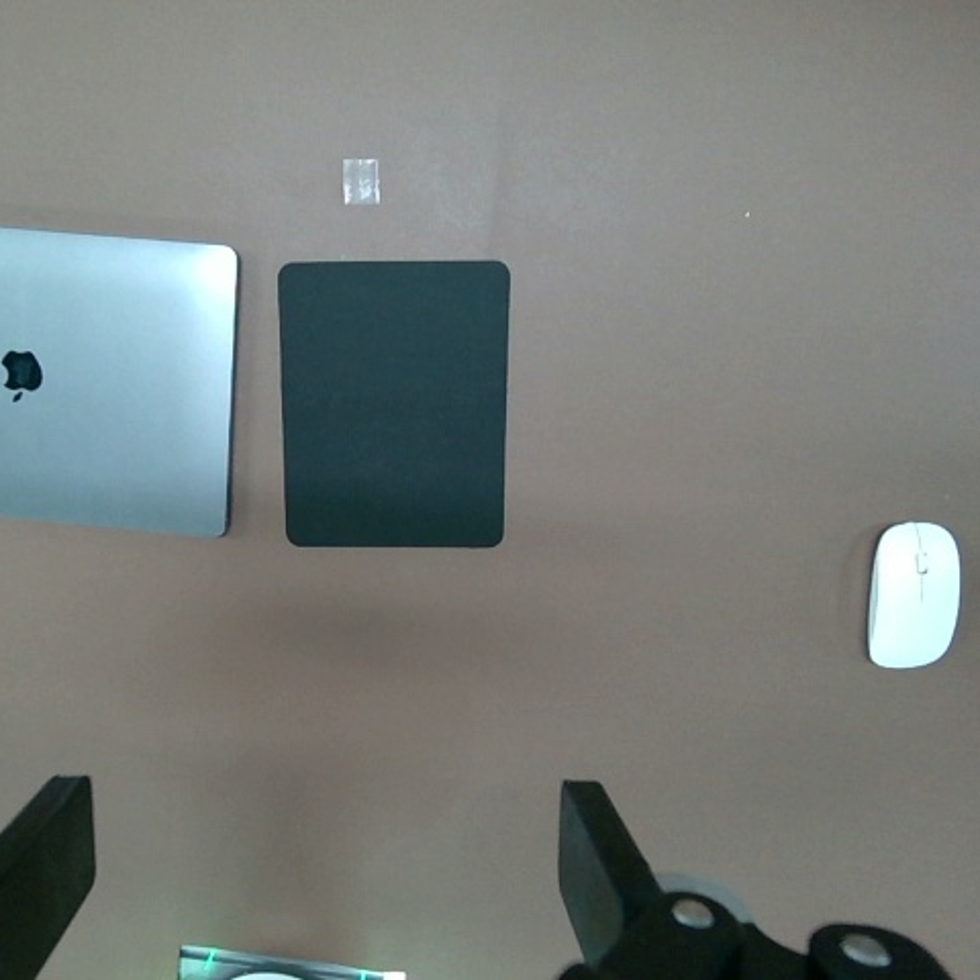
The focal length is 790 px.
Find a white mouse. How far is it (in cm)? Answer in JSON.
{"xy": [917, 562], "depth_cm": 56.6}
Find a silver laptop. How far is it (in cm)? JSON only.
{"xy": [19, 372], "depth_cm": 57.3}
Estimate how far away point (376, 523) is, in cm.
59.5
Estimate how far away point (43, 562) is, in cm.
61.5
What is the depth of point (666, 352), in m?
0.558
